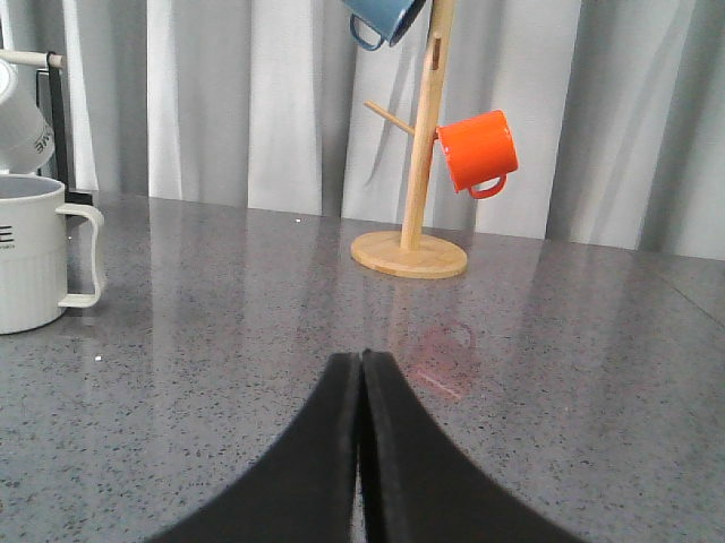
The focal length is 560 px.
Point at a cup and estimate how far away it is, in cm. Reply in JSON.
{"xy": [34, 253], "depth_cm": 38.4}
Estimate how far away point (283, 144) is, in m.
0.747
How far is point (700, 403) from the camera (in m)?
0.394
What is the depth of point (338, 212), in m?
0.792
